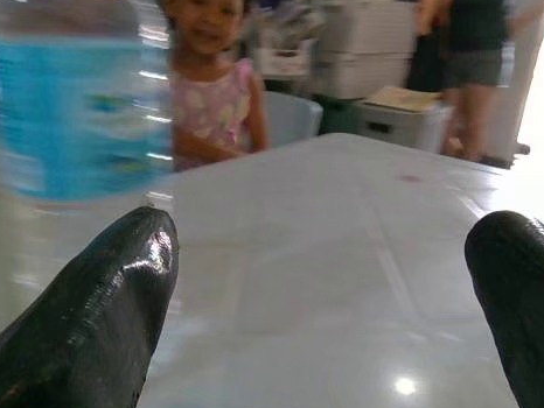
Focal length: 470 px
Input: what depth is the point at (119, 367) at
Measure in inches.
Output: 2.8 inches.
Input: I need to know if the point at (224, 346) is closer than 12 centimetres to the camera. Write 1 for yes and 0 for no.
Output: 0
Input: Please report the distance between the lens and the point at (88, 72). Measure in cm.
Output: 16.3 centimetres.
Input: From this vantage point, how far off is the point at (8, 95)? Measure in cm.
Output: 16.5 centimetres.
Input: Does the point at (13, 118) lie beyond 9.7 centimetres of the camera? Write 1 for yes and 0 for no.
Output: 1
